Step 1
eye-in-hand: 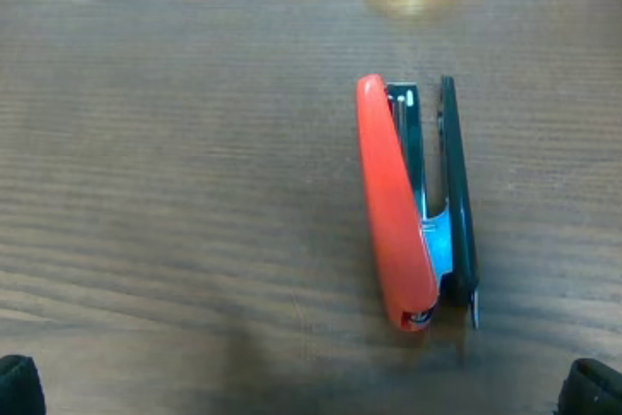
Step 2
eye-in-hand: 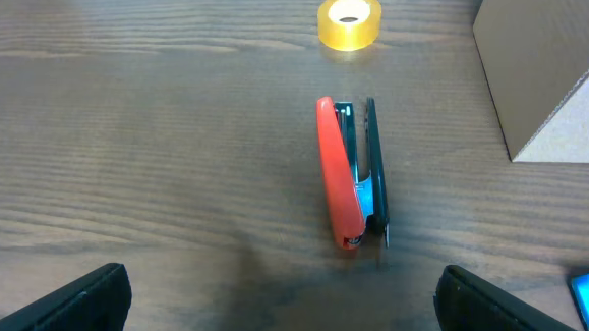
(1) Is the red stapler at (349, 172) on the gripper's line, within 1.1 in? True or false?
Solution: False
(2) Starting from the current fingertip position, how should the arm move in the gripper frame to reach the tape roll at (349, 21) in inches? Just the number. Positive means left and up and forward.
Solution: [-2.3, 2.3, 9.1]
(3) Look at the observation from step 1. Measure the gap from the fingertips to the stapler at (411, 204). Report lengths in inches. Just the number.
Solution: 4.1
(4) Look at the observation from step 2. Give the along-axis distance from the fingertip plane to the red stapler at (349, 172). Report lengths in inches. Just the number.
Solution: 3.8
